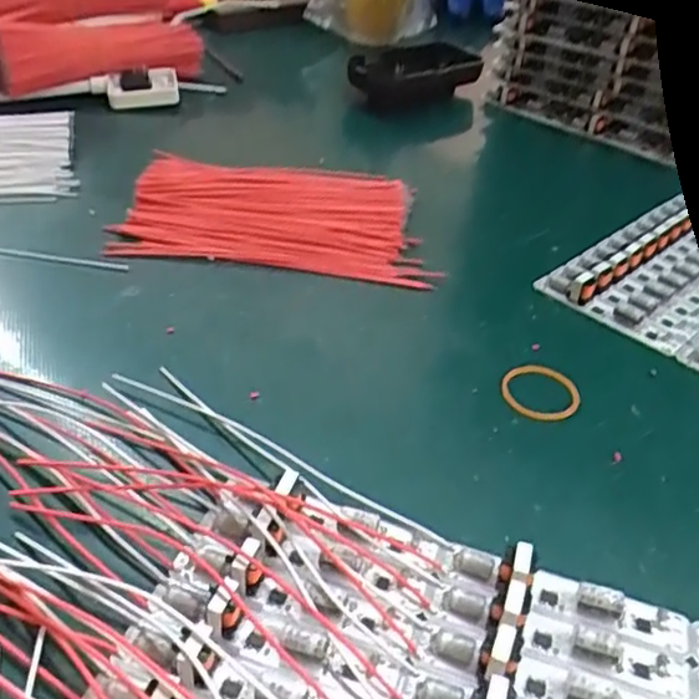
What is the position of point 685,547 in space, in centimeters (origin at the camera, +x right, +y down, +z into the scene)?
(11.2, 6.6, 24.3)

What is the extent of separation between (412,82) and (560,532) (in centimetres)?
42.0

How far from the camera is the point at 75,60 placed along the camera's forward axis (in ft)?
1.730

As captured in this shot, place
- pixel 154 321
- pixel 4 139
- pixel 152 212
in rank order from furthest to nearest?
pixel 4 139, pixel 152 212, pixel 154 321

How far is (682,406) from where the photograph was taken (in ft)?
0.983

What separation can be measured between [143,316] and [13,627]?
15.8 cm

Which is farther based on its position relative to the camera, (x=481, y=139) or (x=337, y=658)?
(x=481, y=139)

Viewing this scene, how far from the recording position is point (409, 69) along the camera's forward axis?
0.582 metres

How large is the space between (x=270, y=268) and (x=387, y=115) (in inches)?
9.98

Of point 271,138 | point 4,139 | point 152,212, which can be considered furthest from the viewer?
point 271,138

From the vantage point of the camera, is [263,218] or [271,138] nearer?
[263,218]

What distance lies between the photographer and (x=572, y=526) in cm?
24.6

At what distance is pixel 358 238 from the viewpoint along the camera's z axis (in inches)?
15.18

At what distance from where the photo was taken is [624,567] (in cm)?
23.3

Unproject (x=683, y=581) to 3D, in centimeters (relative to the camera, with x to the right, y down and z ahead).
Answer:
(10.7, 7.4, 23.2)

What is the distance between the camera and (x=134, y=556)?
226 mm

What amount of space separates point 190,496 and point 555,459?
132 millimetres

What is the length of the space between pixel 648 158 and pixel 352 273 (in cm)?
27.3

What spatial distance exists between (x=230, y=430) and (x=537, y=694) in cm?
13.4

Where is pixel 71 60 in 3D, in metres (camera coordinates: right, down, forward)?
(-0.201, -0.209, 0.527)

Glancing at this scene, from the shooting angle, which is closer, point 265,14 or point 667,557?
point 667,557

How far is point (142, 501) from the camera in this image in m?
0.239

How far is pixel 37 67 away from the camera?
46.9cm
